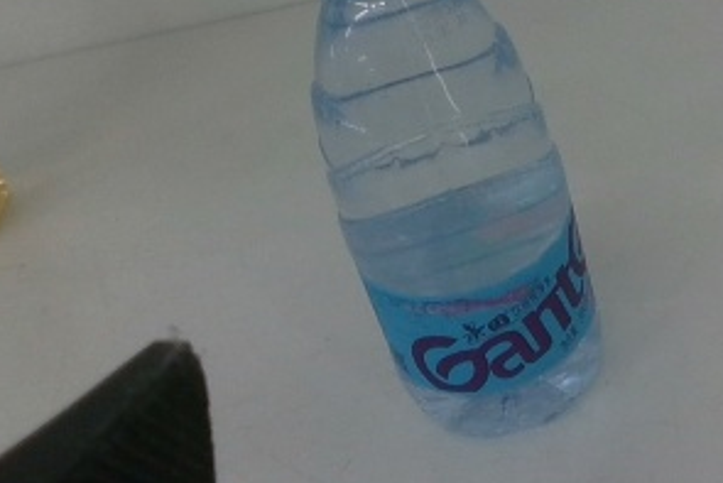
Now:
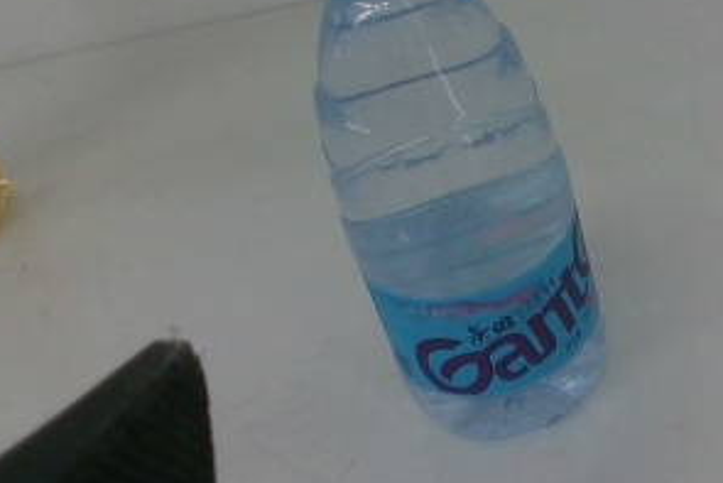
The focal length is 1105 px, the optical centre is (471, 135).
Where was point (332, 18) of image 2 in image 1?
[329, 17]
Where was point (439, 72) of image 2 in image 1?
[436, 71]
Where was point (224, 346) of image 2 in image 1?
[222, 346]
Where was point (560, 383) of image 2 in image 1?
[556, 381]
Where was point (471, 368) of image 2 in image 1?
[467, 366]
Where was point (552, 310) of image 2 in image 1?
[548, 308]
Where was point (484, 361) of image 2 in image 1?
[479, 359]
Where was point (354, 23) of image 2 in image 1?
[351, 22]
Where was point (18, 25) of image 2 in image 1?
[16, 26]
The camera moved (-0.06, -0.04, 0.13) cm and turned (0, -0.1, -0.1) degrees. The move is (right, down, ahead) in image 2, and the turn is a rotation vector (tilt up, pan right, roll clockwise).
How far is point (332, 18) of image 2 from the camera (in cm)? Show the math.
Same point in image 1: (329, 17)
Lens distortion: small
With the camera's turn undone = (329, 17) rotated by (0, 0.1, 0.1) degrees = (331, 17)
Disparity in x = 331 - 332 = -1 px, too small to triangulate
Depth by eye ≈ 27.4 cm
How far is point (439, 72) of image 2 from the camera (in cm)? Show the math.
Same point in image 1: (436, 71)
Lens distortion: small
With the camera's turn undone = (436, 71) rotated by (0, 0.1, 0.1) degrees = (438, 71)
Disparity in x = 438 - 439 = -1 px, too small to triangulate
Depth by eye ≈ 27.3 cm
